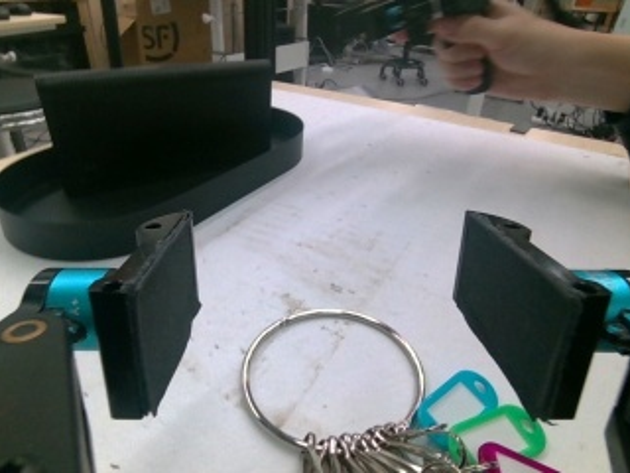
between the spot at (136, 42) and the spot at (471, 24) which is further from camera
A: the spot at (471, 24)
B: the spot at (136, 42)
B
Measure the straight-line distance from the spot at (264, 261) to the spot at (414, 345).
A: 5.6cm
B: 11.0cm
B
Please estimate how far the spot at (471, 24) lies from the spot at (211, 83).
A: 6.6cm
B: 12.1cm
C: 22.2cm
C
Based on this photo, what's the distance between the spot at (136, 42) and the spot at (514, 410)?
A: 114.7cm
B: 174.3cm
C: 75.5cm
D: 264.9cm
D
How far is the spot at (264, 261) from me, looking through this camera?
A: 14.0cm
B: 57.6cm
C: 28.4cm
D: 6.9cm
C
